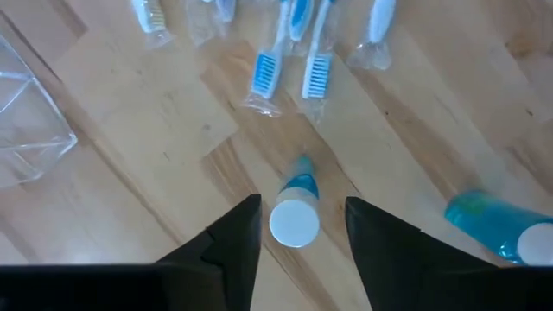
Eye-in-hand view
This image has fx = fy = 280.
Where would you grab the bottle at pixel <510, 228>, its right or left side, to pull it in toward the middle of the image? left
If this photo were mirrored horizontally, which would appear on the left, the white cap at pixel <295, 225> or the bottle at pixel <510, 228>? the bottle
